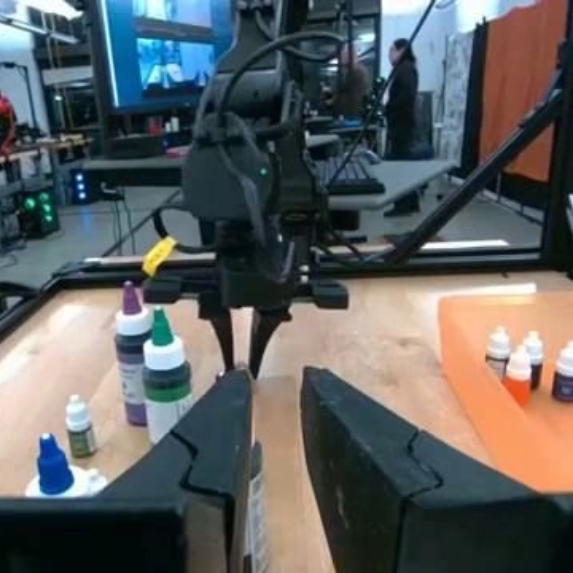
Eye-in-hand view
1. Which direction, left or right, aligns the end effector with the orange-tipped bottle?
Right.
2. What forward advance puts the fingertips level with the orange-tipped bottle (centimetres)? No need to be exact. Write numbers in words.
Twenty-eight centimetres.
